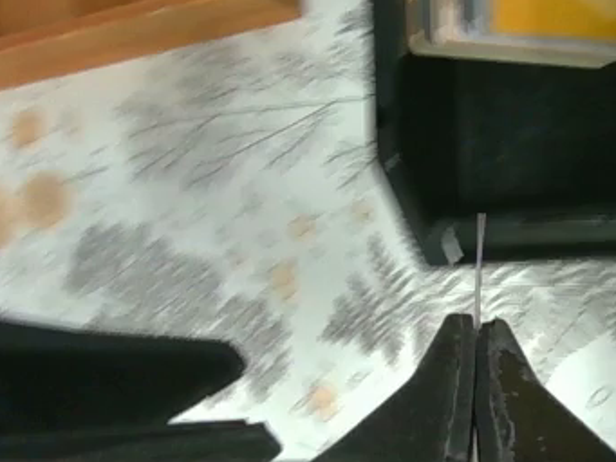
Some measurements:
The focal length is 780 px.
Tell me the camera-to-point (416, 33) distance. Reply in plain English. It's roughly 28.5 centimeters from the lens.
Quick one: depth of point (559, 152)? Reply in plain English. I'd say 31.8 centimeters.
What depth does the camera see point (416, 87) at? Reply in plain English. Estimated at 29.2 centimeters.
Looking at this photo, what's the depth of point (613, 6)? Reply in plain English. Somewhere near 27.1 centimeters.
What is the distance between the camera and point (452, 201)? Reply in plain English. Somewhere near 32.6 centimeters.
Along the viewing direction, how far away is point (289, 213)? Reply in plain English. The depth is 37.7 centimeters.
